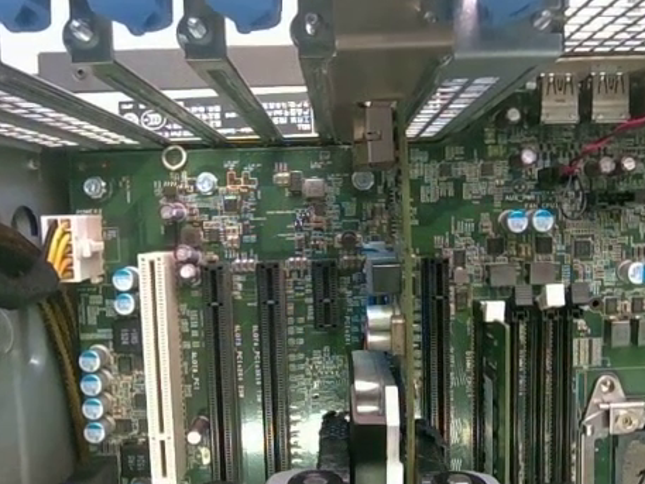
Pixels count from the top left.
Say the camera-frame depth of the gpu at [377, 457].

About 123 mm.

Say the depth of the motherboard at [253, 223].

About 210 mm.

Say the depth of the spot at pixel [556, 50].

About 99 mm.

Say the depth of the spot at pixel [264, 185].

About 210 mm.

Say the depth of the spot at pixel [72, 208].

About 212 mm.

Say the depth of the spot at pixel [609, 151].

About 201 mm.

